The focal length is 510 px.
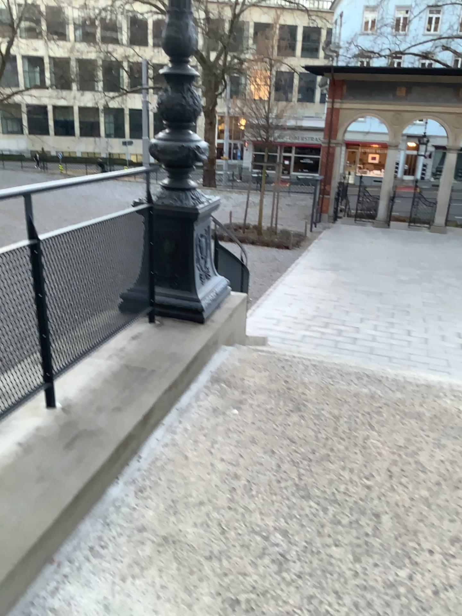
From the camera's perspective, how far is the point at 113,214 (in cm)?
273

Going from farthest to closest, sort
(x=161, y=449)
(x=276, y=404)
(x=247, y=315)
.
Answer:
(x=247, y=315) > (x=276, y=404) > (x=161, y=449)

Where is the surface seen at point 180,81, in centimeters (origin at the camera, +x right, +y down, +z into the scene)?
(-31, -135, 313)

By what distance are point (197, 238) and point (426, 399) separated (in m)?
1.79

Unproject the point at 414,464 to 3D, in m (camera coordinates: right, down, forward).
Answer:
(0.85, 0.76, 2.36)

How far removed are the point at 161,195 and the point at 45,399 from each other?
5.28ft

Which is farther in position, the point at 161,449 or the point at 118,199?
the point at 118,199

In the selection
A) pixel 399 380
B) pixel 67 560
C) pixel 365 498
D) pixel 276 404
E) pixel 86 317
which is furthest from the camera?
pixel 399 380

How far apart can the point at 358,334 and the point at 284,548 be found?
2355mm

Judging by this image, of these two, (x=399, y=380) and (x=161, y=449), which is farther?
(x=399, y=380)

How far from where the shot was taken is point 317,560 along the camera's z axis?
1.81 metres

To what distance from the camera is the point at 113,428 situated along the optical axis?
2.26 m

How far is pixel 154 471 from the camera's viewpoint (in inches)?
88.0

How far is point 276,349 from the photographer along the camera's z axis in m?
3.59

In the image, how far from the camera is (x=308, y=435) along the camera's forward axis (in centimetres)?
254

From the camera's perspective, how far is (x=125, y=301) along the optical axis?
3094 millimetres

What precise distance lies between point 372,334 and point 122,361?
81.2 inches

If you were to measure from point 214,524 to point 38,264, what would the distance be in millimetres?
1226

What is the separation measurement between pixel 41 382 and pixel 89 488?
50cm

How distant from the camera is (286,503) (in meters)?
2.09

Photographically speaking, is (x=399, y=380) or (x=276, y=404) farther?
(x=399, y=380)

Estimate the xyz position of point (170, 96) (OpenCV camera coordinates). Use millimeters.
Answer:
(-367, -1269, 3146)

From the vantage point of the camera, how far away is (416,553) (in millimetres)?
1872
